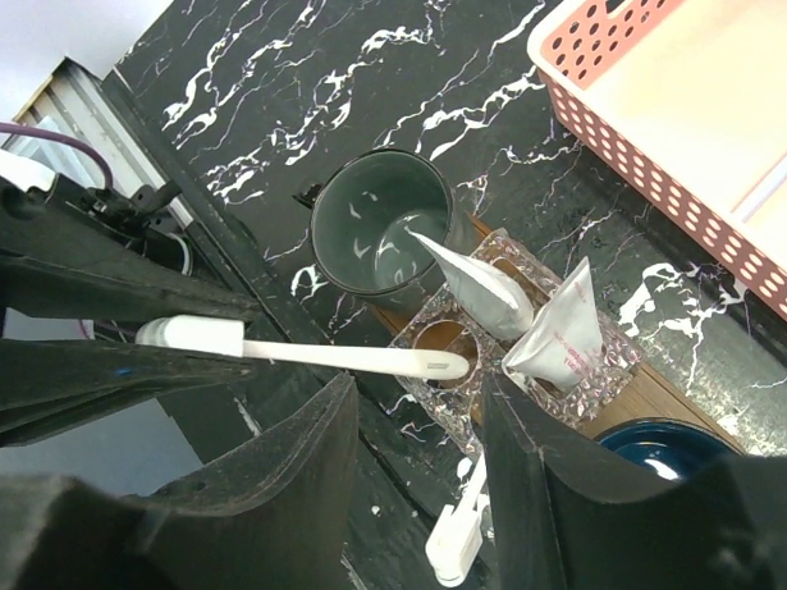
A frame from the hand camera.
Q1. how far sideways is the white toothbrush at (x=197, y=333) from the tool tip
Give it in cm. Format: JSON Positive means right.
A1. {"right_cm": -6.5}

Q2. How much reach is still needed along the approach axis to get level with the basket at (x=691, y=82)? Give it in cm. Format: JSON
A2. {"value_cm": 29.1}

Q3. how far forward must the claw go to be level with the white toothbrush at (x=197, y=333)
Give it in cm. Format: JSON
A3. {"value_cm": 2.7}

